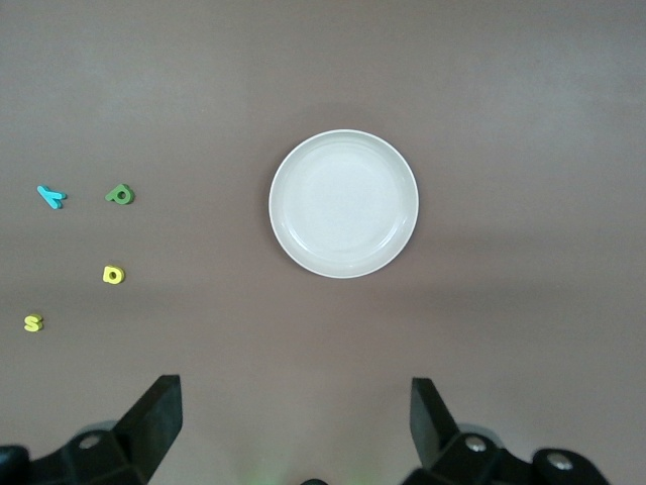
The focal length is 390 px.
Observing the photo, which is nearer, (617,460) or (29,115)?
(29,115)

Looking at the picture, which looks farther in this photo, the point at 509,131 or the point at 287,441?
the point at 287,441

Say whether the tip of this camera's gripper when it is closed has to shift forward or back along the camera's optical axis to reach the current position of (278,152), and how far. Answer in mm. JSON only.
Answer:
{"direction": "forward", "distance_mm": 358}

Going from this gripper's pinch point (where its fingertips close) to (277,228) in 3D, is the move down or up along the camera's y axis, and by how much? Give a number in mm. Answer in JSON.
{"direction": "up", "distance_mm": 80}

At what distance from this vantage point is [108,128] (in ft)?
1.673

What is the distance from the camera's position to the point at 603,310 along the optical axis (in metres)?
0.586

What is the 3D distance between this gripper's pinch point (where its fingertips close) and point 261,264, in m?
0.406

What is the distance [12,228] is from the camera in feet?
1.768

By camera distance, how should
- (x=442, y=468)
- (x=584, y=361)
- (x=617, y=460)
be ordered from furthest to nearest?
(x=617, y=460) → (x=584, y=361) → (x=442, y=468)

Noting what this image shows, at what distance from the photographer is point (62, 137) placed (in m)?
0.511

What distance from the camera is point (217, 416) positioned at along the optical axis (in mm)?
620

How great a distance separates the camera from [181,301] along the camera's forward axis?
57.1 cm

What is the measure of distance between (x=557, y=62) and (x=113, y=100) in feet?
1.897

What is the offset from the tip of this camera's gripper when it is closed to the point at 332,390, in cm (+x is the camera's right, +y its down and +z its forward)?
(2.2, 17.0, 44.8)

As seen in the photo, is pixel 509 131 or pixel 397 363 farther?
pixel 397 363

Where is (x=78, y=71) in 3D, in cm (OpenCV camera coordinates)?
(-31.5, -22.0, 49.2)

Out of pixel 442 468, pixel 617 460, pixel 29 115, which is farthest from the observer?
pixel 617 460

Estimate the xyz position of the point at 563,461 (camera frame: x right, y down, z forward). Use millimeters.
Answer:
(58, 53, 94)

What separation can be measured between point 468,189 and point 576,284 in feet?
0.737

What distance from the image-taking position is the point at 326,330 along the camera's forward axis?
58.7cm

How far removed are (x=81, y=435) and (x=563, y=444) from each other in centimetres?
75.9

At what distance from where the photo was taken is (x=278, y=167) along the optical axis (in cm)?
52.7

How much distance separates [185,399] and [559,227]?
619 millimetres

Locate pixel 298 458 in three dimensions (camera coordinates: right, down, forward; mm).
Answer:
(-45, 354, 641)

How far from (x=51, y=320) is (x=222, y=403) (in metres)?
0.283

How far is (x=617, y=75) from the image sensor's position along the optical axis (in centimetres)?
50.7

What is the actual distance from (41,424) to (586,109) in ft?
3.057
